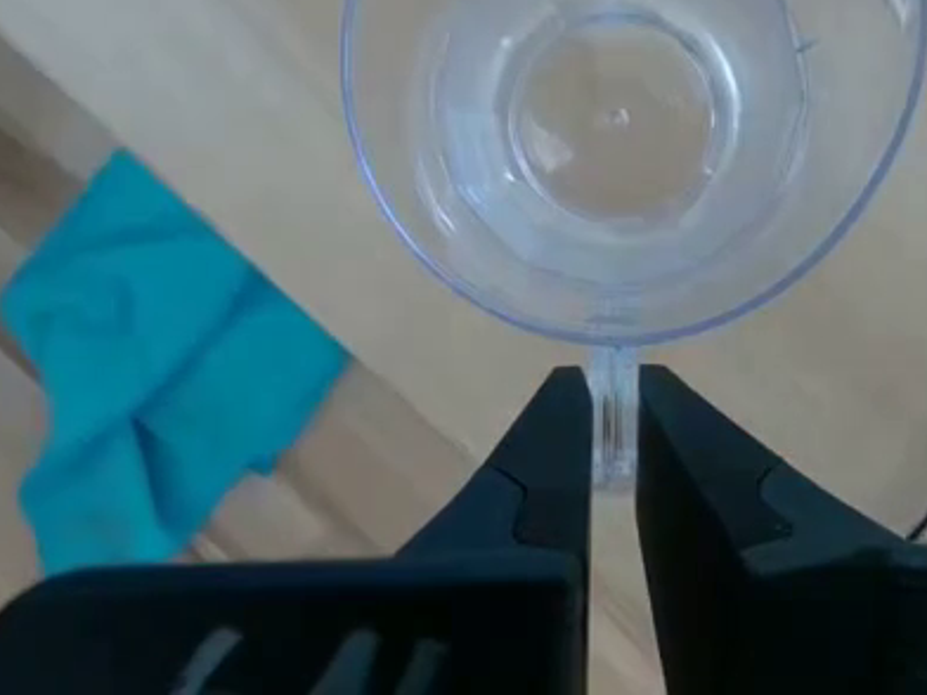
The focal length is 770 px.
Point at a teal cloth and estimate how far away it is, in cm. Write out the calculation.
Pixel: (188, 365)
Endpoints: (7, 289), (226, 488)
Span in pixels = √((226 - 7)² + (488 - 289)²) = 296 px
Real span ≈ 13.8 cm
Depth = focal length · real span / span in pixels = 770 · 13.8 / 296 = 35.9 cm
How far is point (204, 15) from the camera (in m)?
0.237
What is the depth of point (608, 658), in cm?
38.4
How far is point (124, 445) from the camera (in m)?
0.359
